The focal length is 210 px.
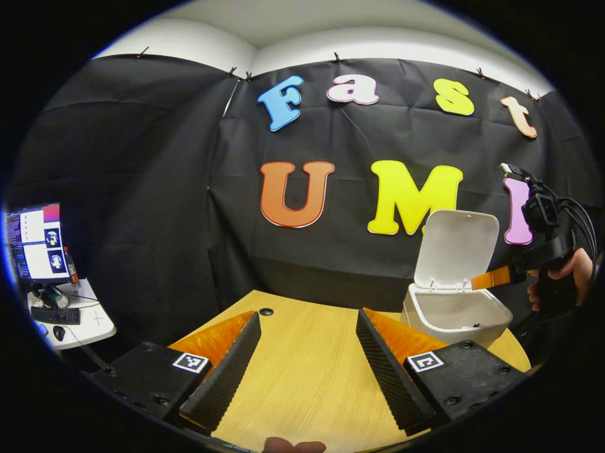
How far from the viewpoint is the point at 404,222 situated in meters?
0.574

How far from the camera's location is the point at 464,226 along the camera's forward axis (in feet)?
0.935

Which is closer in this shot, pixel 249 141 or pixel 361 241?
pixel 361 241

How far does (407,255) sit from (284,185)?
1.665 ft

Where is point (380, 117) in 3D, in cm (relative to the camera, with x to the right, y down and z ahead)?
(28.1, -46.4, 59.6)

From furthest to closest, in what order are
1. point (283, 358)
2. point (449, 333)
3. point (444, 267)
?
point (283, 358) > point (444, 267) > point (449, 333)

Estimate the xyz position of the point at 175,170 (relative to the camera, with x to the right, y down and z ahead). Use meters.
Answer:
(-0.453, -0.226, 0.578)

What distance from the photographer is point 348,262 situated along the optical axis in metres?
0.637

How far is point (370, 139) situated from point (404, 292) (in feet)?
2.021

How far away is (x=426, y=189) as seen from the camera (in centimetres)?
54.3

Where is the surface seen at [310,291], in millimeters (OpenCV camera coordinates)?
(27, 273, 700)

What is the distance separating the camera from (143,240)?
1.598 feet

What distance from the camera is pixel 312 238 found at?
2.222ft

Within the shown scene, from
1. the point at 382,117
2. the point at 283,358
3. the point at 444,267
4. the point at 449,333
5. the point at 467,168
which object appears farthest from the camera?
the point at 382,117

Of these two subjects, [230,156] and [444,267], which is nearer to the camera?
[444,267]

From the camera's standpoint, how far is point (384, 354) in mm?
77

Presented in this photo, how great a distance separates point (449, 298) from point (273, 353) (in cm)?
43.8

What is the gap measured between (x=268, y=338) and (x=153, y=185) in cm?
63.7

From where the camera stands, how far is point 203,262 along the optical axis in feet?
2.332

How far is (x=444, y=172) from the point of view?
20.32 inches

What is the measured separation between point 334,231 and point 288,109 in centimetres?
62.1

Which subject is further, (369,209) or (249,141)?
(249,141)

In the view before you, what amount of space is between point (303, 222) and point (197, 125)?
62.0 centimetres
